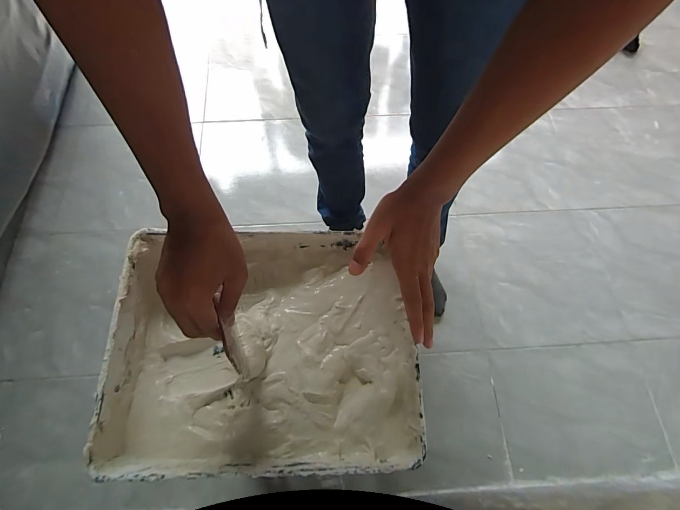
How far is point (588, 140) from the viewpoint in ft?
3.695

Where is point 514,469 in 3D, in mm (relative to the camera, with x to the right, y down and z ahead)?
(396, 486, 770)

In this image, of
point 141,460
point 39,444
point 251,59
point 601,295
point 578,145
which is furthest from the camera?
point 251,59

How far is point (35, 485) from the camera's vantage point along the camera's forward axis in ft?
2.389

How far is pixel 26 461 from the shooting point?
0.743 m

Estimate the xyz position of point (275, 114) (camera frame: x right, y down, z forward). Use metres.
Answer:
(-0.215, -0.471, 1.142)

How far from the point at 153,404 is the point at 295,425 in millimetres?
176

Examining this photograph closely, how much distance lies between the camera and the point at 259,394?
0.407m

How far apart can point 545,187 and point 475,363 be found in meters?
0.592

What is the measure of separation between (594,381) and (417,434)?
0.726 m

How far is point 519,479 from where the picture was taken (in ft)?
2.498

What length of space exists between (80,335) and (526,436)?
1118mm

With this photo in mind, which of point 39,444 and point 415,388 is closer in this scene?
point 415,388

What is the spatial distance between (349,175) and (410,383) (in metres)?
0.486

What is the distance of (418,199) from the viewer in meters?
0.350

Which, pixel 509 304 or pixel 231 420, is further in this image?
pixel 509 304

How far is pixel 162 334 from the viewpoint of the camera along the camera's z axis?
44.1 cm

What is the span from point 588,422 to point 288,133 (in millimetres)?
1156

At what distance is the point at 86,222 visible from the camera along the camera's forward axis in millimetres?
969

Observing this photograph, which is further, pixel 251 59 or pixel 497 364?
pixel 251 59

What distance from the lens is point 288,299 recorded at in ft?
1.473

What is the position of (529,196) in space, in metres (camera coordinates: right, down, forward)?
(0.575, -0.178, 1.030)

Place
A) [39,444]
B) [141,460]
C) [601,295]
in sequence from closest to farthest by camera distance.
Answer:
1. [141,460]
2. [39,444]
3. [601,295]
